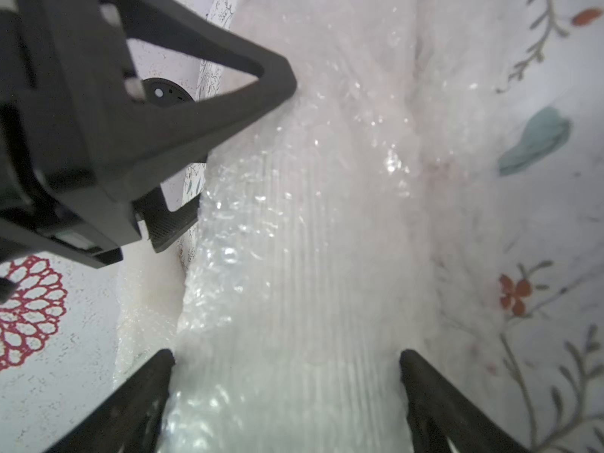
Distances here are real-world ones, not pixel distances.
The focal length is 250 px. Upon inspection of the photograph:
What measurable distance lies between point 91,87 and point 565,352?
0.15 meters

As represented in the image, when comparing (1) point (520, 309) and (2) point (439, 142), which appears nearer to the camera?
(1) point (520, 309)

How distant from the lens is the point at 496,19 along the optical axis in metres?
0.10

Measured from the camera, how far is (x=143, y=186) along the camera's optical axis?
79mm

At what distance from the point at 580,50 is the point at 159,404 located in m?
0.17

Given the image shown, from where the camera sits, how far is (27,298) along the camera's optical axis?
42.9 cm

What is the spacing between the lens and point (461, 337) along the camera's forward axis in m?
0.10

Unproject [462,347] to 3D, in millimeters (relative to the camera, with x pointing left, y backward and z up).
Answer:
(-61, -101, -43)

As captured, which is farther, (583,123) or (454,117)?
(454,117)

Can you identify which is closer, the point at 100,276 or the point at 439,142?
the point at 439,142

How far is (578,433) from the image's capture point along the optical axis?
0.08 m

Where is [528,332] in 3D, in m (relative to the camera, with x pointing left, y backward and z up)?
(-0.073, -0.088, -0.032)

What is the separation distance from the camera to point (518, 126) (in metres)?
0.10

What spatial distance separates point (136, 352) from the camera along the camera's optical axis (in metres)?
0.27

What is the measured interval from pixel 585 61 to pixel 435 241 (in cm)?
7.0

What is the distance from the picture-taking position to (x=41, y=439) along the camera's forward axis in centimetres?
44.4

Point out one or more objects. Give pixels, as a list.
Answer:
- wrapped vase (319, 235)
